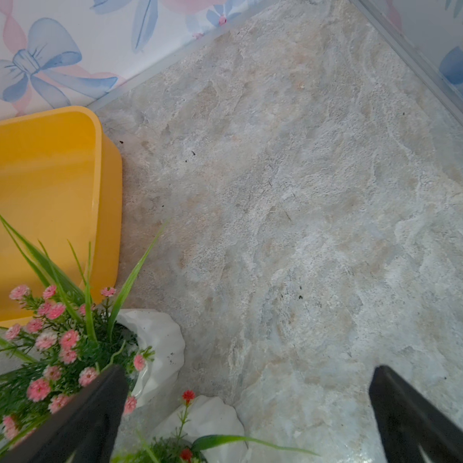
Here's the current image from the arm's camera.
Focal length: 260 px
Measured at the fingertips, my distance to the pink potted gypsophila at (73, 340) is 14.3 cm.
